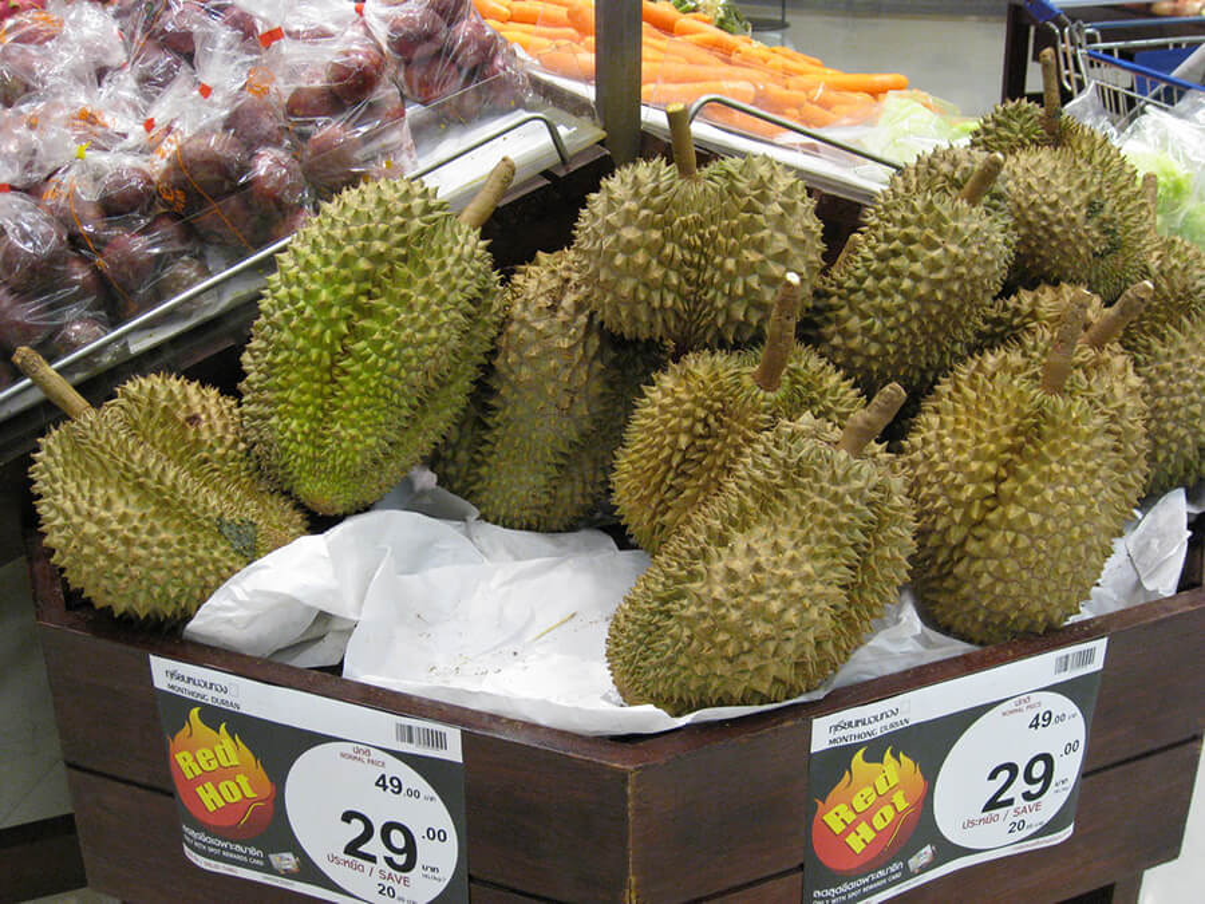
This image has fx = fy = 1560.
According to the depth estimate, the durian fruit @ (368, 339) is 1.24 m from the camera.
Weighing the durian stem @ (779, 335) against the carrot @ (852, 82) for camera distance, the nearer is the durian stem.
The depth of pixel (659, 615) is 1.12 m.
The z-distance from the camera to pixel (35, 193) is 1.48 m.
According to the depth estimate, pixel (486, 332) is 1.31 m from the camera.
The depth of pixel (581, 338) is 1.29 m.
